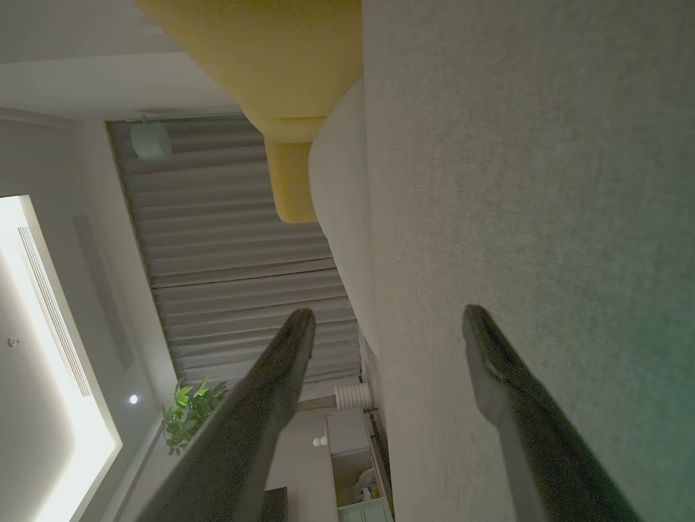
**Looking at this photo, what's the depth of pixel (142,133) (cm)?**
Depth: 298.8 centimetres.

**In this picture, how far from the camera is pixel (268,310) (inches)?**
I'd estimate 157.3 inches.

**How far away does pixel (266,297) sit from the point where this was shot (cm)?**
395.5 centimetres.

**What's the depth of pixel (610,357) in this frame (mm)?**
That's 88 millimetres.

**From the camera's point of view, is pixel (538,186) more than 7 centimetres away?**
Yes

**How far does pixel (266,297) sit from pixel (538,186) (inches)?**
Around 156.7 inches.

